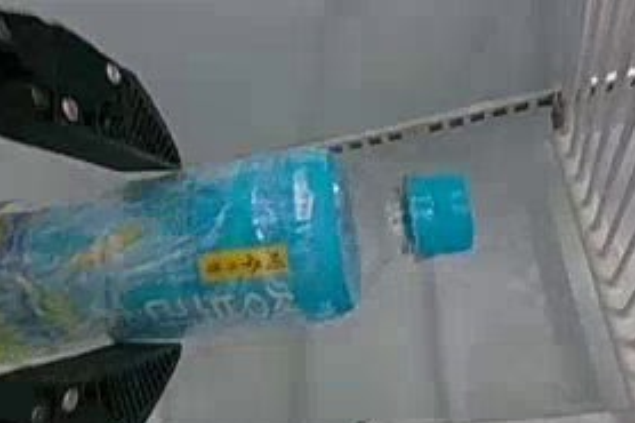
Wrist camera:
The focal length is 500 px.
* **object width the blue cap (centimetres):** 2
